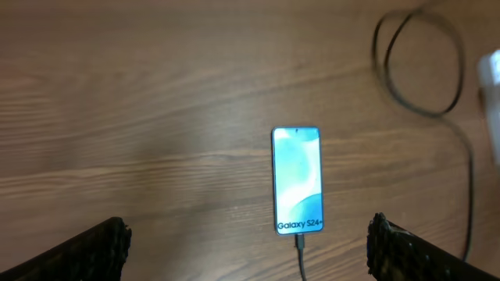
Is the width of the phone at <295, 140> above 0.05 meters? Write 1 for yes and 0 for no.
1
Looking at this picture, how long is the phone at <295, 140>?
Best guess, 0.156 meters.
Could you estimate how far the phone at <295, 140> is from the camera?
I'd estimate 0.379 meters.
